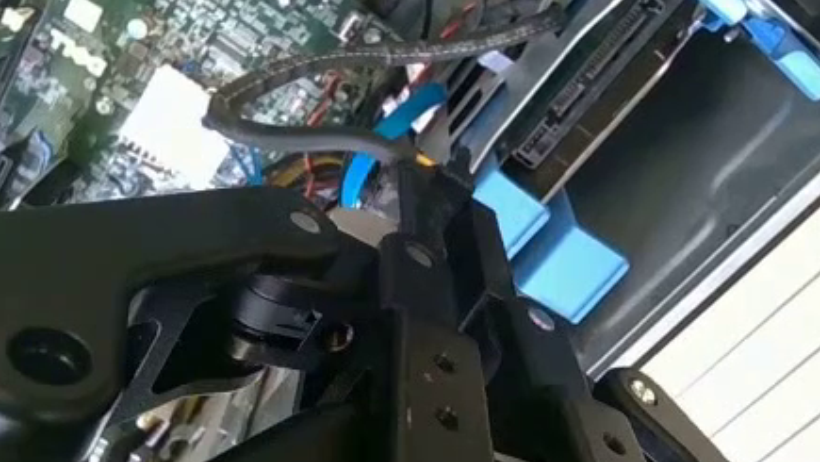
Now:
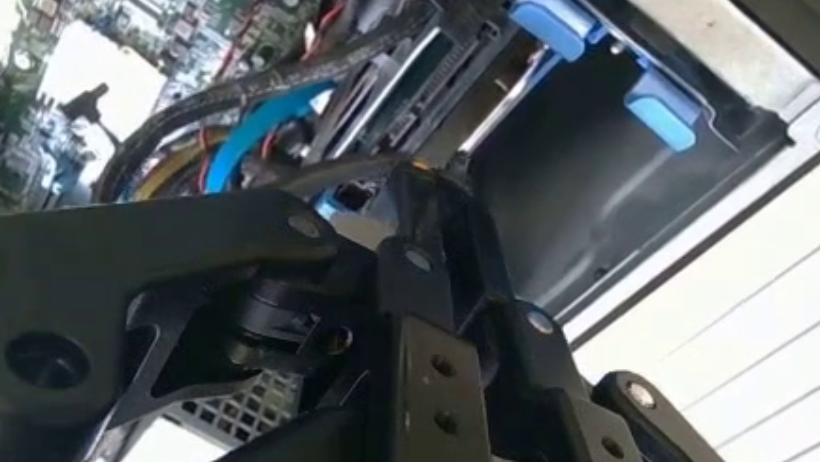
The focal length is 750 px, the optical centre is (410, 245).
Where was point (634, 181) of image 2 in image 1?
[744, 154]
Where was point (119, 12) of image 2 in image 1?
[205, 56]
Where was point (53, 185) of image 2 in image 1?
hidden
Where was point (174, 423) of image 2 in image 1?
hidden
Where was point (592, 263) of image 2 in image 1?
[717, 226]
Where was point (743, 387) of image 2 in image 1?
[775, 403]
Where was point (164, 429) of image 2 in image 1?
hidden
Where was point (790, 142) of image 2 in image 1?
out of view
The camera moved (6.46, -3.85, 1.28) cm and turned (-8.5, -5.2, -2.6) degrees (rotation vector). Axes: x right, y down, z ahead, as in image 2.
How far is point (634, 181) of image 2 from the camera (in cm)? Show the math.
Match in image 1: (744, 154)
Lens distortion: small
With the camera's turn undone = (744, 154) rotated by (8.5, 5.2, 2.6) degrees = (847, 49)
Disparity in x = 847 − 634 = 213 px
Pixels from centre = 847 − 410 = 437 px
Depth = (focal length × move right − pixels from centre × move ahead) ÷ disparity = (750 × 6.46 − 437 × 1.28) ÷ 213 = (4845 − 559.36) ÷ 213 = 4285.64 ÷ 213 = 20.1 cm
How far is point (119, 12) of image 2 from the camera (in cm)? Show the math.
Match in image 1: (205, 56)
Lens distortion: small
With the camera's turn undone = (205, 56) rotated by (8.5, 5.2, 2.6) degrees = (280, -71)
Disparity in x = 280 − 119 = 161 px
Pixels from centre = 280 − 410 = -130 px
Depth = (focal length × move right − pixels from centre × move ahead) ÷ disparity = (750 × 6.46 − (-130) × 1.28) ÷ 161 = (4845 − (-166.4)) ÷ 161 = 5011.4 ÷ 161 = 31.1 cm
